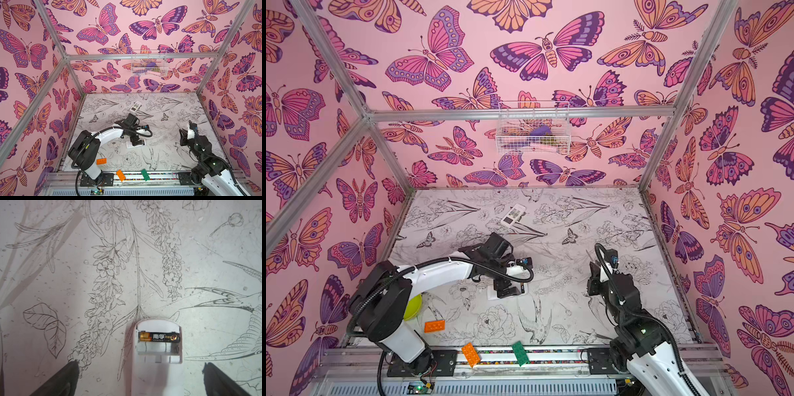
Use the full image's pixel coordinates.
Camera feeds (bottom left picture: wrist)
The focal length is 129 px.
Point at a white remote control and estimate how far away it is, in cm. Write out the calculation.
Position in the image: (157, 375)
Edge pixels: (131, 365), (182, 365)
Size in pixels = 182 - 131 = 51 px
Physical size ~ 5.4 cm
Distance = focal length * physical size / size in pixels = 129 * 5.4 / 51 = 13.7 cm
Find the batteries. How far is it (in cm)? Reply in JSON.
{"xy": [159, 337], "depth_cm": 14.2}
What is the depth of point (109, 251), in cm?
16.8
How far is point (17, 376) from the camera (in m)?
0.146
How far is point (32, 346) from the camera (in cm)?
15.1
